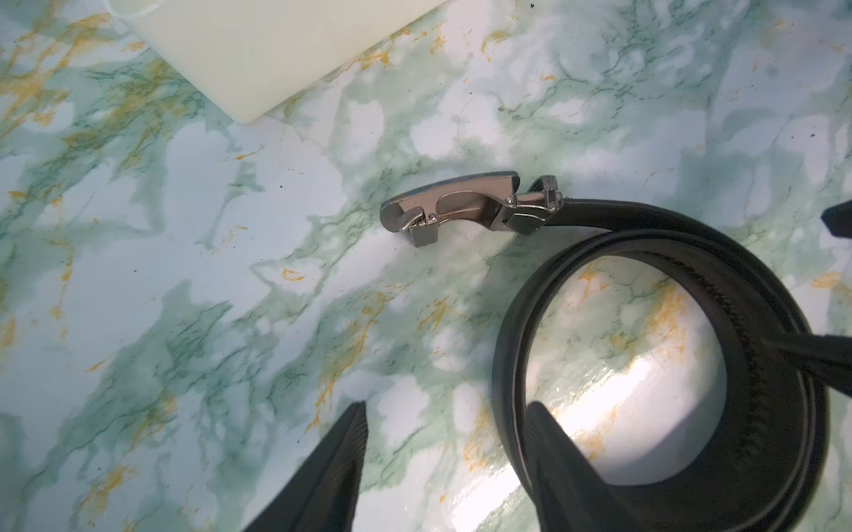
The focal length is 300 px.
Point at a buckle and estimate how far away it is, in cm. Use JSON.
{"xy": [480, 198], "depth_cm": 14.8}
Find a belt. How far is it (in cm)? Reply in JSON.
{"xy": [747, 484], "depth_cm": 13.9}
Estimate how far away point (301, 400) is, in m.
0.155
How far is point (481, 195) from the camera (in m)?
0.147
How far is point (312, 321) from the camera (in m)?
0.161
